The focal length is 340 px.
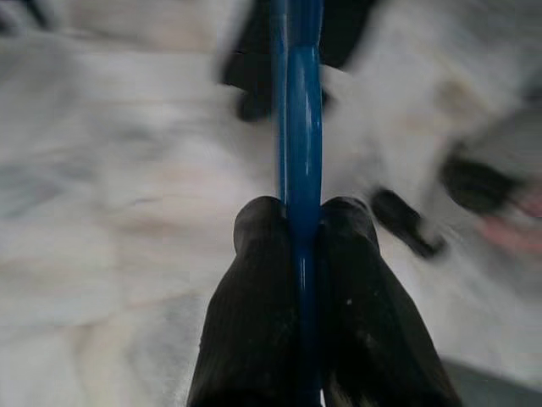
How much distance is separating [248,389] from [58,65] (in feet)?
3.109

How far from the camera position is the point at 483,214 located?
36.7cm

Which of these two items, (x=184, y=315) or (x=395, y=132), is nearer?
(x=184, y=315)

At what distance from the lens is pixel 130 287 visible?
63.0 cm

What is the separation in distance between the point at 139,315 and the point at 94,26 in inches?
26.57

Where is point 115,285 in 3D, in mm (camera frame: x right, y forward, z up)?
(-291, 625, -148)

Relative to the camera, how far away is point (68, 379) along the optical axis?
1.959 feet

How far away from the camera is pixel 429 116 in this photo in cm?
77.6

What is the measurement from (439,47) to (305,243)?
2.992 ft

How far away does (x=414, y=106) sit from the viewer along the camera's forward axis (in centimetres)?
77.6

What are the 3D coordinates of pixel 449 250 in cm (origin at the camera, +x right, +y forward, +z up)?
(36.8, 69.4, -9.3)

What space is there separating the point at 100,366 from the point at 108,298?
12.0 cm

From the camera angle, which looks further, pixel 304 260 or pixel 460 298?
pixel 460 298

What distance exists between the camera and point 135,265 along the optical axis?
0.636 m

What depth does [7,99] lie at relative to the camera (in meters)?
0.780

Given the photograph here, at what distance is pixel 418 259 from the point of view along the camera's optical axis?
0.687 metres

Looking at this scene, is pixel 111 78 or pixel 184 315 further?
pixel 111 78
